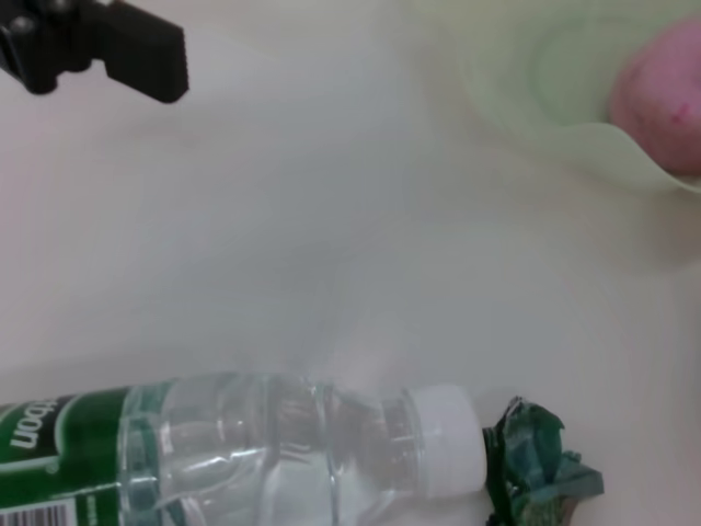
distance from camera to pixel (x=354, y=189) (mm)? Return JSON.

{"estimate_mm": 279}

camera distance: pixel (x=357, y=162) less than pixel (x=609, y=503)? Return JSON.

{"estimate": false}

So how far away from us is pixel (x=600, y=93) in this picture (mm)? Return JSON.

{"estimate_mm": 301}

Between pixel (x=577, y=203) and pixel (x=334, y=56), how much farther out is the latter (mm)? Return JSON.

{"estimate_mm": 46}

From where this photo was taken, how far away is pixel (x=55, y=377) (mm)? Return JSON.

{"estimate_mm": 233}

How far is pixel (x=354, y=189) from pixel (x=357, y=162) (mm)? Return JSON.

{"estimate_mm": 15}

